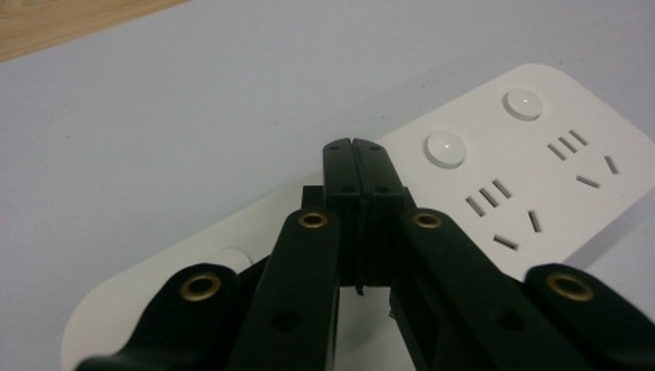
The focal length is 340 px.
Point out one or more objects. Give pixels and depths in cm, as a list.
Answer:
- round white button [445, 147]: 12.2 cm

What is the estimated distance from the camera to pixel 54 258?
129mm

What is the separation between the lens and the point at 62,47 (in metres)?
0.190

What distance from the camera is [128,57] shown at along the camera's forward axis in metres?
0.187

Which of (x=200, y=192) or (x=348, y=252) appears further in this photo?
(x=200, y=192)

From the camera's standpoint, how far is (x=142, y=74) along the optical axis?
0.180 m

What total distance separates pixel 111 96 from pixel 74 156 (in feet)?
0.126

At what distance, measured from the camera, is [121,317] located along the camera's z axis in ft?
0.301

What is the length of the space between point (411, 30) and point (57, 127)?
0.199 meters

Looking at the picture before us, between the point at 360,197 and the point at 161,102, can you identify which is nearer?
the point at 360,197

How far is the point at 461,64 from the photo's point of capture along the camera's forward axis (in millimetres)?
191

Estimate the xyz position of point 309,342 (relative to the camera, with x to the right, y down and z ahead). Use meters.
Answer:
(-0.003, 0.023, 0.048)

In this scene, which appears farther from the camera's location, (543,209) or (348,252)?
(543,209)

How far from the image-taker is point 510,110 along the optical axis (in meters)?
0.133

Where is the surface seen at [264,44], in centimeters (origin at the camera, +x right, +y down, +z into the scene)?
(-3.7, -8.3, 19.5)

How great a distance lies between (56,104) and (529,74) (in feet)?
0.741

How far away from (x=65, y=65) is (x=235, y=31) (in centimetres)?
9.4

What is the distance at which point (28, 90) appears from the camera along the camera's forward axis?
6.80 inches
